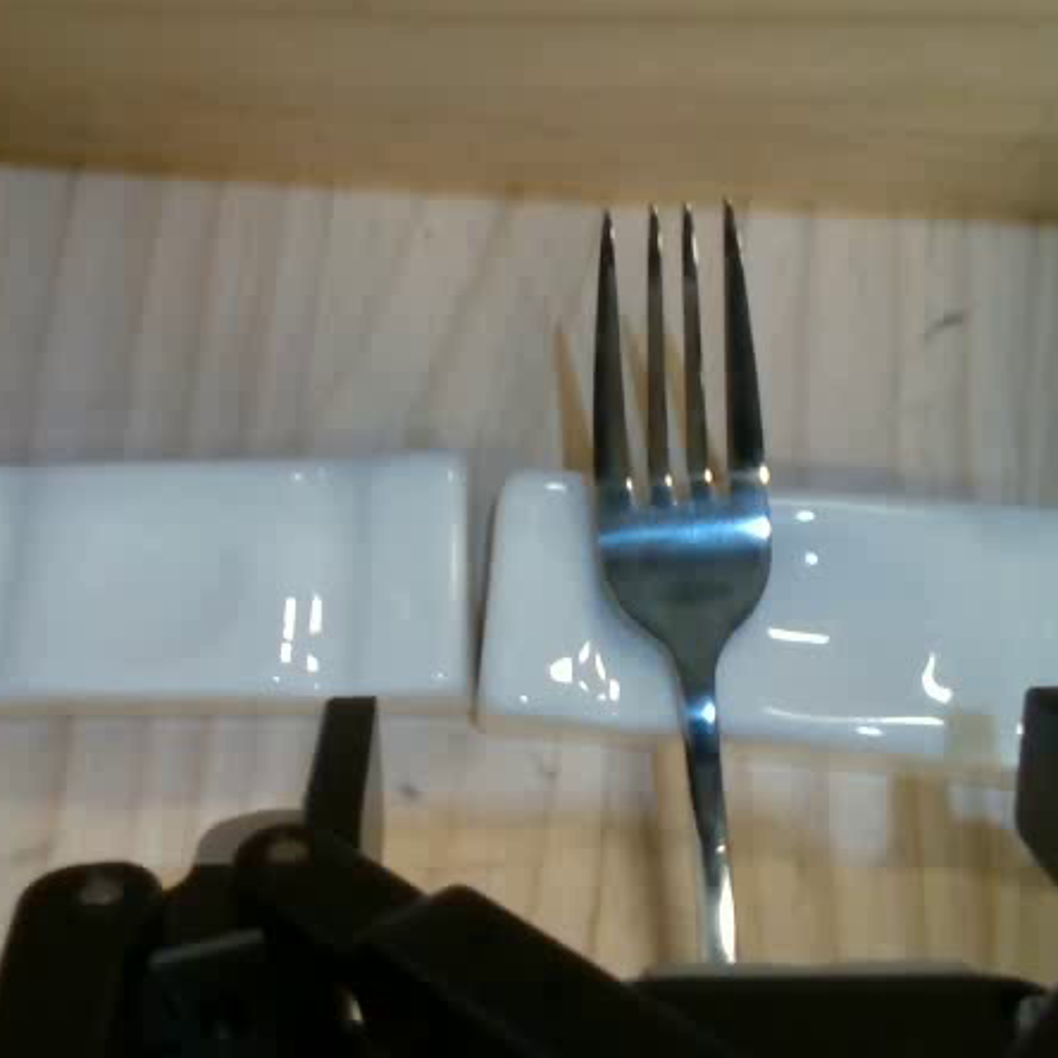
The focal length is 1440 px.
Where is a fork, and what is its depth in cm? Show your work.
Location: (680, 544)
Edges: (611, 587), (766, 581)
Size in the image = √((766 - 611)² + (587 - 581)²) = 155 px
Physical size ≈ 2.4 cm
Depth = focal length · physical size / size in the image = 1440 · 2.4 / 155 = 22.3 cm
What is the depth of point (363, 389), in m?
0.26
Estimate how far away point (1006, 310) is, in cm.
24.9
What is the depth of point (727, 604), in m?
0.22
